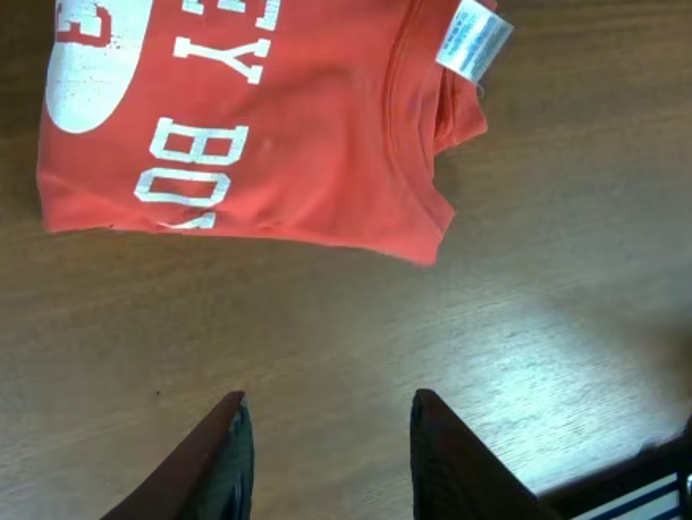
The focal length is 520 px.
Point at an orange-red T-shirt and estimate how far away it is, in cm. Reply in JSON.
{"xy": [258, 107], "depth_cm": 24.4}
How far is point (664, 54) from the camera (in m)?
0.374
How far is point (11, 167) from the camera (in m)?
0.264
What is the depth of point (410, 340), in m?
0.330
